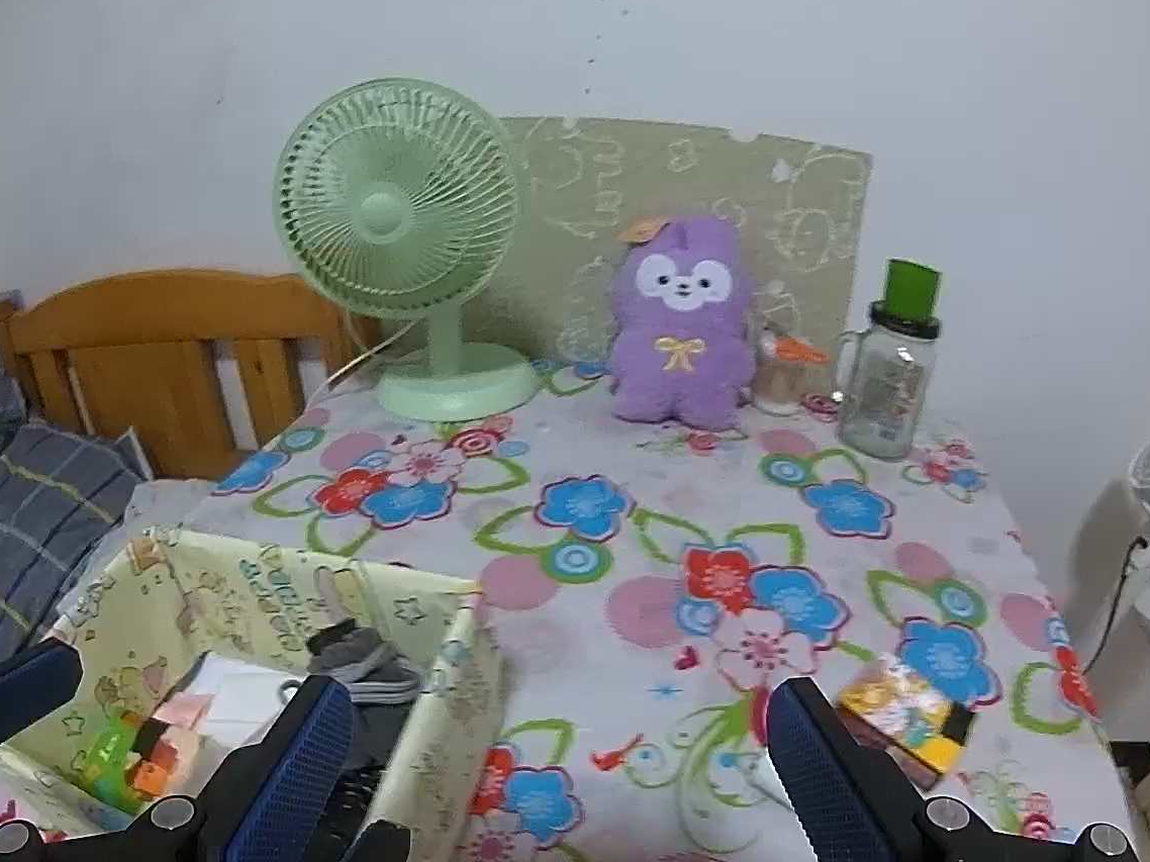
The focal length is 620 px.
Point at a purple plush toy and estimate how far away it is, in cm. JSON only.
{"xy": [677, 358], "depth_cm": 55.8}
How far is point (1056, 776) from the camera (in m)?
0.26
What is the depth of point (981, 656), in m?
0.34
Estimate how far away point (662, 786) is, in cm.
28.5
